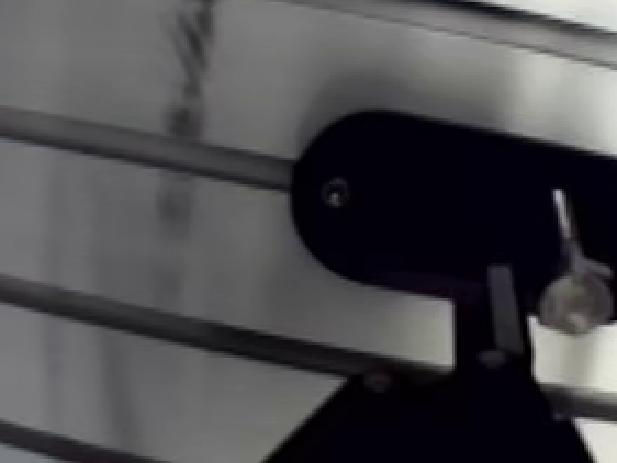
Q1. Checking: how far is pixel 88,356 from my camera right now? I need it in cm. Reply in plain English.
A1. Along the camera's viewing axis, pixel 88,356 is 24.6 centimeters out.

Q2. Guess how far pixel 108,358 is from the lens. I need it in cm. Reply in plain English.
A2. The range from the camera to pixel 108,358 is 24.6 centimeters.

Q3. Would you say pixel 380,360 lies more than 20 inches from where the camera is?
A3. no

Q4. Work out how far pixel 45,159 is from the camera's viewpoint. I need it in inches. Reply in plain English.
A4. In this image, the depth of pixel 45,159 is roughly 9.1 inches.

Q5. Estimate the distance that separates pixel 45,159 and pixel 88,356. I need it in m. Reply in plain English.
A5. The distance from pixel 45,159 to pixel 88,356 is 0.060 meters.

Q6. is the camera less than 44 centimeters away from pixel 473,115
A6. yes

